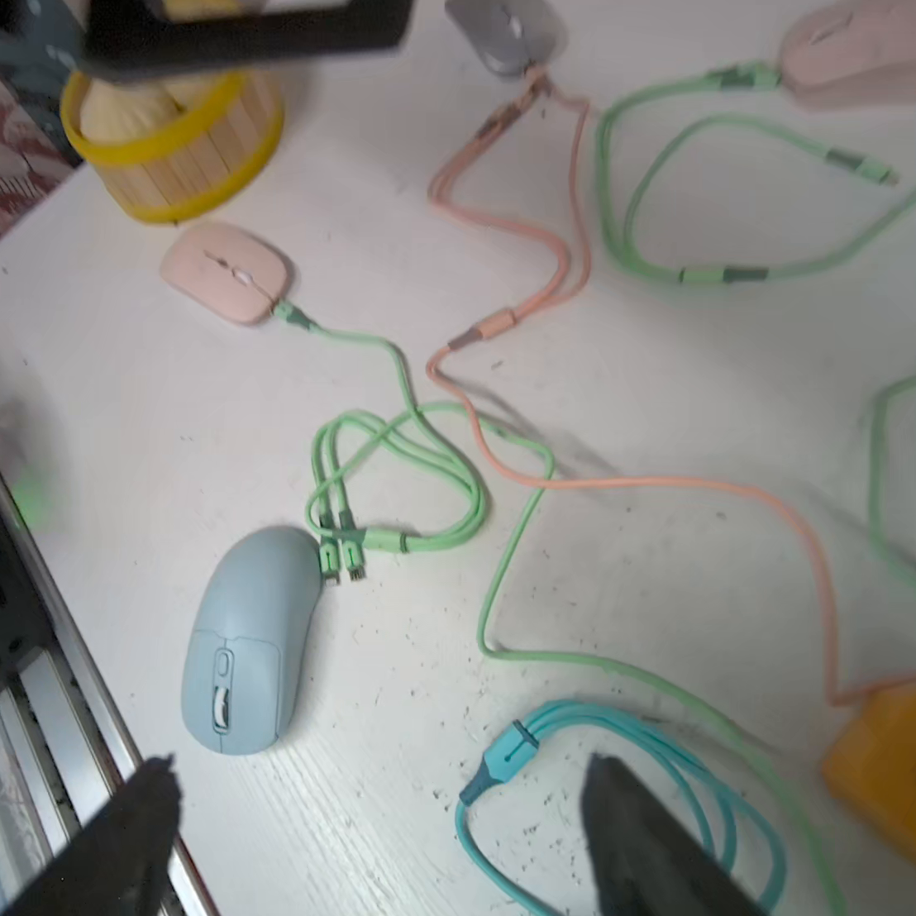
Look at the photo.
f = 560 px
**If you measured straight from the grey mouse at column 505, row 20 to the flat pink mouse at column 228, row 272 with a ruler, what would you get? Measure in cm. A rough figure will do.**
27 centimetres

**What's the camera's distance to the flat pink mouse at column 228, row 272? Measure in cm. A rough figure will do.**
39 centimetres

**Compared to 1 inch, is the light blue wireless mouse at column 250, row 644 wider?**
Yes

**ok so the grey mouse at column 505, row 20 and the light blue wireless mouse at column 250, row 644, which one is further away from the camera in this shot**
The grey mouse

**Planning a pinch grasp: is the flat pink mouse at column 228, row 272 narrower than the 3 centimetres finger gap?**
No

